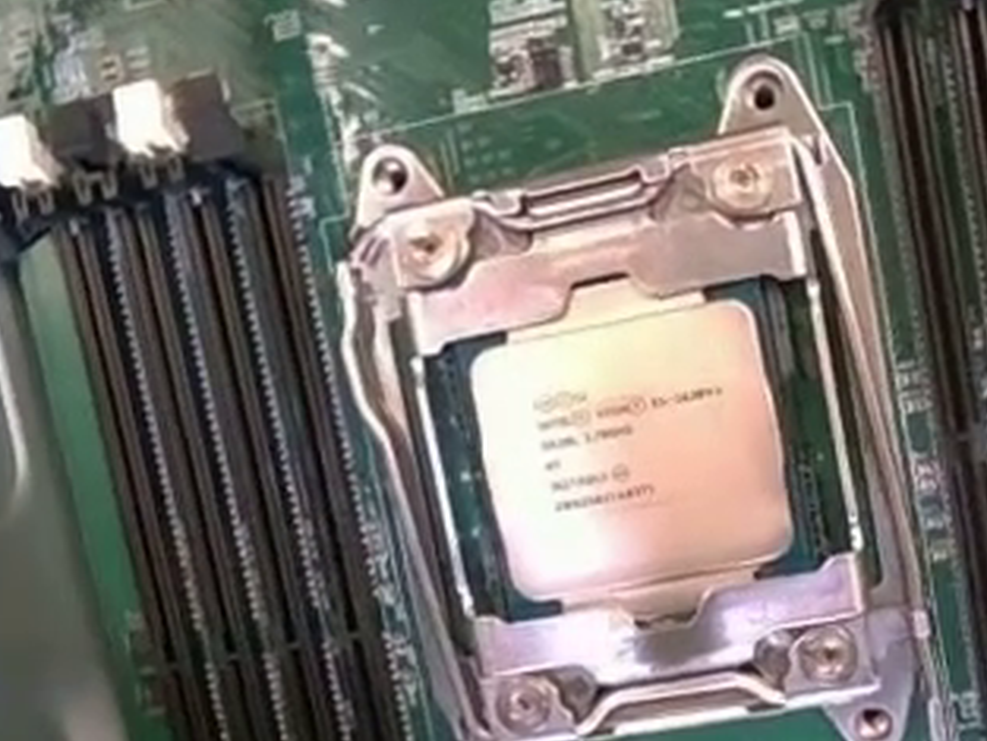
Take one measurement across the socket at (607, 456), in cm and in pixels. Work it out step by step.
Physical span ≈ 7.5 cm
Edge pixels: (397, 505), (891, 391)
Span in pixels = √((891 - 397)² + (505 - 391)²) = 507 px
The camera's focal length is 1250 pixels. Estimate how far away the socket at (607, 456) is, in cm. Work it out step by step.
Distance from the camera = focal length × physical span / span in pixels = 1250 × 7.5 / 507 = 18.5 cm
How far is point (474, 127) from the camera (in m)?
0.184
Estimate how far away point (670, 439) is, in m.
0.179
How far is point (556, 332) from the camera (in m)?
0.180
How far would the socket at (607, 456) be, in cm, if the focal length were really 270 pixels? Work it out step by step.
Distance from the camera = focal length × physical span / span in pixels = 270 × 7.5 / 507 = 4.0 cm
